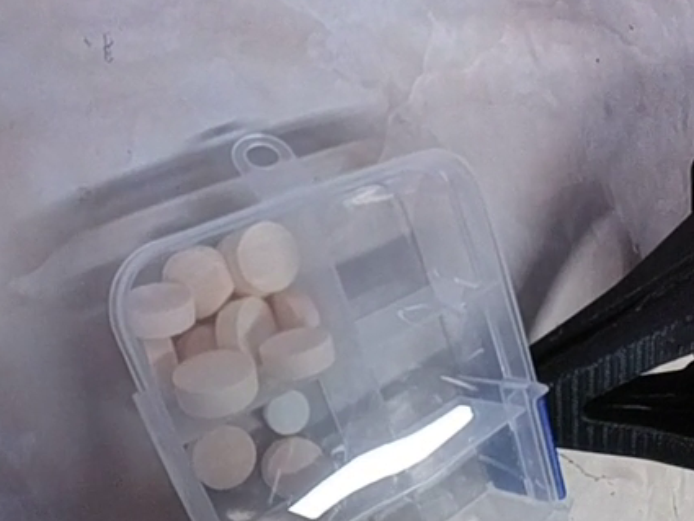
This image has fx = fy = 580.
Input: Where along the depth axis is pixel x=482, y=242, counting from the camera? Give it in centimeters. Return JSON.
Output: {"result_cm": 12.9}
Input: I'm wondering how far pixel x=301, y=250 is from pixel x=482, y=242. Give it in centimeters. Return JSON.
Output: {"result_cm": 4.6}
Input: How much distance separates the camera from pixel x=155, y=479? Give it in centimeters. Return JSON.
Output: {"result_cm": 8.9}
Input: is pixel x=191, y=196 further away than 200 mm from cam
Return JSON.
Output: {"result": false}
